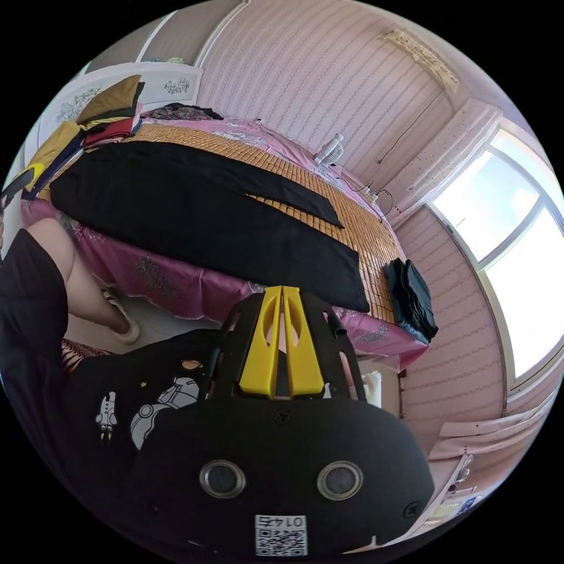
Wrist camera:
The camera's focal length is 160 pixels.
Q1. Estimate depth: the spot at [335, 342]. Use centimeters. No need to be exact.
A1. 7 cm

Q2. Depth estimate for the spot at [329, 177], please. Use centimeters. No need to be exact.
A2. 102 cm

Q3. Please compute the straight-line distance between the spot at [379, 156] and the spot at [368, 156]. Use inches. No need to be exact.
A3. 6 in

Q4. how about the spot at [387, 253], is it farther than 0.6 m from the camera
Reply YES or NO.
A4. YES

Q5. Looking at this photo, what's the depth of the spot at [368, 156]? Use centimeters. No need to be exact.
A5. 145 cm

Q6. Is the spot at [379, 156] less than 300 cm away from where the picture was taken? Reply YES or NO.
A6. YES

